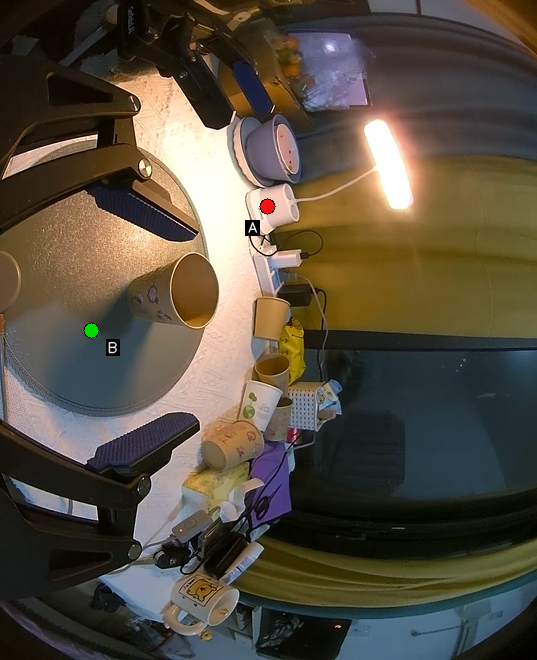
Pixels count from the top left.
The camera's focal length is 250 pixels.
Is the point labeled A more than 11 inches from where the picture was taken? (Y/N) Y
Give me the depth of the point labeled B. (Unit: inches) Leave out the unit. 8.1
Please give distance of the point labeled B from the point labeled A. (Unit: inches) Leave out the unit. 17.2
